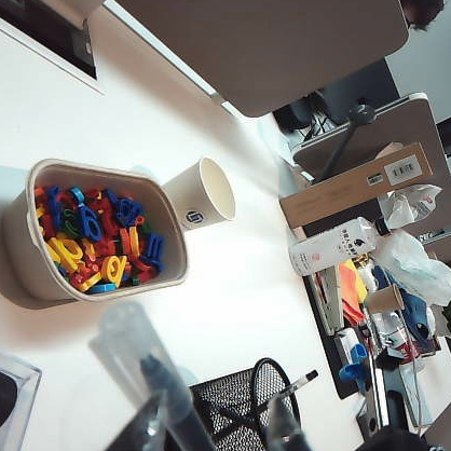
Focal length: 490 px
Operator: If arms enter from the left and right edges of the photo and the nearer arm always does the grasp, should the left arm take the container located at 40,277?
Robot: Yes.
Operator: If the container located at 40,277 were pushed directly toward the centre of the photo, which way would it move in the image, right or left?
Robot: Right.
